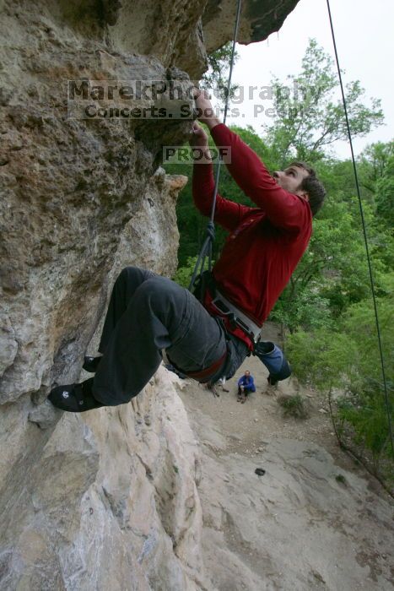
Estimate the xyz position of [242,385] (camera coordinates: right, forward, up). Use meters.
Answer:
(1.34, 11.35, -2.63)

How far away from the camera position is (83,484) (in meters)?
2.95

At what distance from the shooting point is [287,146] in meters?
18.6

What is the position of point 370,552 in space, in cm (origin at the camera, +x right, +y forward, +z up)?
(306, 682, -453)

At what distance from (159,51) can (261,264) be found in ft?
5.77

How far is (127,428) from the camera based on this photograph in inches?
189

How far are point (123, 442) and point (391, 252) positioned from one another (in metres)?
17.1

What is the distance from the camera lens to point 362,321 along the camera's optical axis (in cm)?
964

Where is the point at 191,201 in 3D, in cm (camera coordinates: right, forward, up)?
(-24, 1546, 376)

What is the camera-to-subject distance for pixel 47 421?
2428mm

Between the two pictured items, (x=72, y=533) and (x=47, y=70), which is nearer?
(x=47, y=70)

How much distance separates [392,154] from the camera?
2697cm

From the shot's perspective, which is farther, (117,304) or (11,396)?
(117,304)

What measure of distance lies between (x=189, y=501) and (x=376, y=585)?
3656 millimetres

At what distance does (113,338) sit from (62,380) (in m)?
0.61

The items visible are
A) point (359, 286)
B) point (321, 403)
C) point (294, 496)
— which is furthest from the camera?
point (359, 286)

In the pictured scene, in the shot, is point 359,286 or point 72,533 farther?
point 359,286

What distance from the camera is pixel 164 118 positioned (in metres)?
2.37

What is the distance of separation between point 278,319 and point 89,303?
12428 mm

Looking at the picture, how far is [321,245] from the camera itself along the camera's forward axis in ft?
45.8

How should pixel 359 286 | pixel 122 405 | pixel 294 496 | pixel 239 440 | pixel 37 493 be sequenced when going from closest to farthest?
1. pixel 37 493
2. pixel 122 405
3. pixel 294 496
4. pixel 239 440
5. pixel 359 286

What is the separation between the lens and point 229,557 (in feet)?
18.1

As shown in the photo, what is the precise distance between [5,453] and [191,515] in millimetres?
3963
